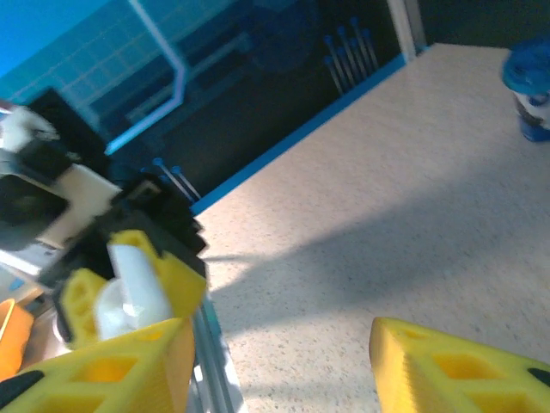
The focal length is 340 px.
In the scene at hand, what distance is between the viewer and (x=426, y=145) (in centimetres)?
55.1

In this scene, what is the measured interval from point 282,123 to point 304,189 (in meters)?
0.252

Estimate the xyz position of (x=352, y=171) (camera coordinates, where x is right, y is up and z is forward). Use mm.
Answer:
(136, 68, 598)

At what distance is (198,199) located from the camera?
822 millimetres

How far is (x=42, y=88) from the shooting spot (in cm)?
60.4

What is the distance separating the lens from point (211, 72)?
2.292 ft

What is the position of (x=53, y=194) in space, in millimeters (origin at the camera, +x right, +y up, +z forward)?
(-113, 8, 170)

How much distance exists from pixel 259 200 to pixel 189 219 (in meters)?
0.450

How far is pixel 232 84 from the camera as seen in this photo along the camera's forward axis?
725 millimetres

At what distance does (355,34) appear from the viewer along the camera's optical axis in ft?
2.538

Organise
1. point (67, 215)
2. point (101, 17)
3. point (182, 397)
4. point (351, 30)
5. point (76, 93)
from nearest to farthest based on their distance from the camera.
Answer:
1. point (182, 397)
2. point (67, 215)
3. point (101, 17)
4. point (76, 93)
5. point (351, 30)

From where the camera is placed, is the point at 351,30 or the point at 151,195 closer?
the point at 151,195

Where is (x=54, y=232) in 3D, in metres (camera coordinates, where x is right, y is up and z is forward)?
(-0.134, -0.014, 0.201)

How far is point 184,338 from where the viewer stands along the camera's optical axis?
0.085 m

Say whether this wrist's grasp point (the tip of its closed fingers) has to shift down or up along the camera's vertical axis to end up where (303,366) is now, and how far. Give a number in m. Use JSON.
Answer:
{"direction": "down", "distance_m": 0.148}

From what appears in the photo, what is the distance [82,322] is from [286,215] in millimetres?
450

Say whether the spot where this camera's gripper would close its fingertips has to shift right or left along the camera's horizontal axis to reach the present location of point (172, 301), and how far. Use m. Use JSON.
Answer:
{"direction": "left", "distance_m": 0.053}

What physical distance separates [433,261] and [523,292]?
94 millimetres

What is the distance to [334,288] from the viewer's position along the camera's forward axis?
1.469 feet

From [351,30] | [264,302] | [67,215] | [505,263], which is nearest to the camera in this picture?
[67,215]

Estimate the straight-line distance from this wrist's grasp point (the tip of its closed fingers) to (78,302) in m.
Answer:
0.136

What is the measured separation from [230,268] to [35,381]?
1.706 feet

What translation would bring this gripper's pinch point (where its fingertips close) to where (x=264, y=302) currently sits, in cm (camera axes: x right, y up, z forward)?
(-1.9, -10.0, 39.6)

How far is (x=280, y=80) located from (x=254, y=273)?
453mm

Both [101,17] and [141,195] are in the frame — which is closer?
[141,195]

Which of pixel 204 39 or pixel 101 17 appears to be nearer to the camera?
pixel 101 17

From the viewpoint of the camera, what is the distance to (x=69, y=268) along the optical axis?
0.194 meters
